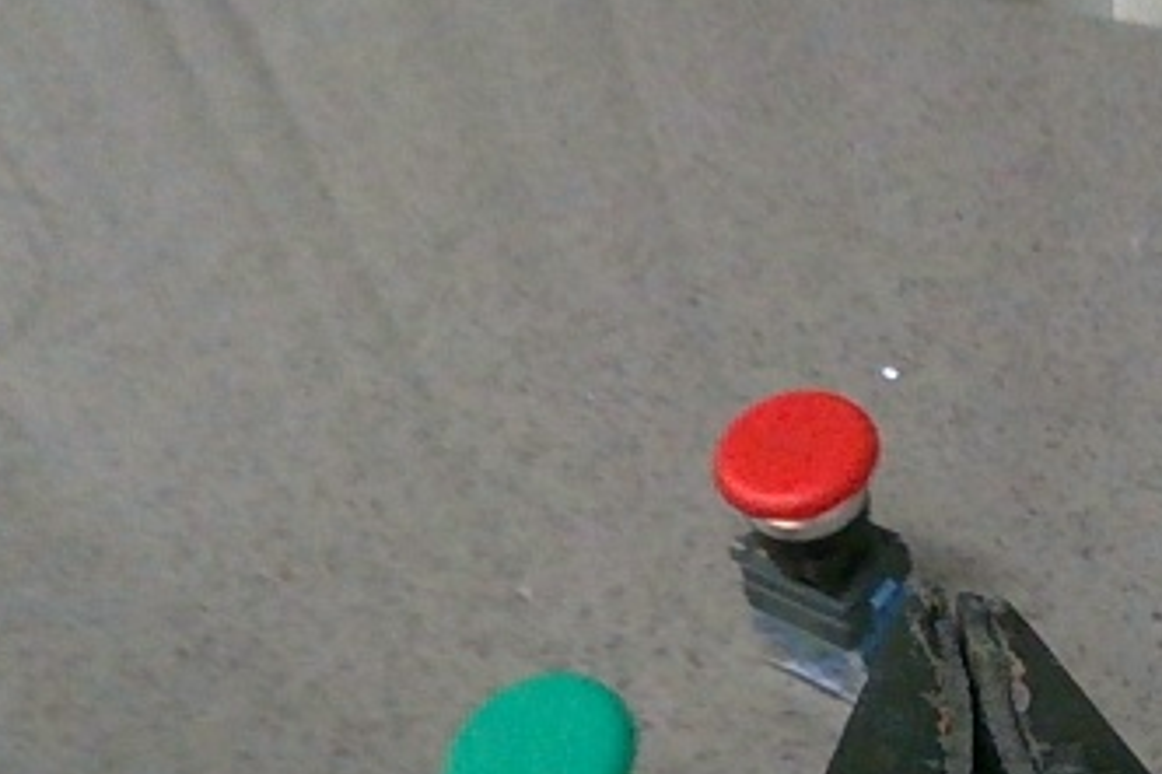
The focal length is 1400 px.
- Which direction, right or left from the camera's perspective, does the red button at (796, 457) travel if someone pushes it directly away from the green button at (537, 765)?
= right
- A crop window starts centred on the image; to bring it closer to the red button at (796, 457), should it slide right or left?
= right
